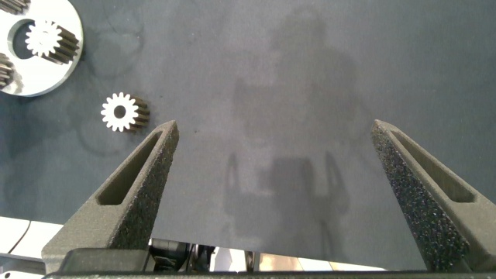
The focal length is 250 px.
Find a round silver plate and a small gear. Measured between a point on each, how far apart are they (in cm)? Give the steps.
Round silver plate: pixel (40, 74), depth ≈ 30.0 cm
Small gear: pixel (125, 112), depth ≈ 27.8 cm
Offset in the image plane ≈ 12.3 cm
Depth offset = 30.0 − 27.8 = 2.2 cm
Straight-line distance = √(offset in the image plane² + depth offset²) = √(12.3² + 2.2²) = 12.5 cm
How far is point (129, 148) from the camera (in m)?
0.290
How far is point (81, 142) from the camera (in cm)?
29.7
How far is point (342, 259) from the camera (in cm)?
25.8
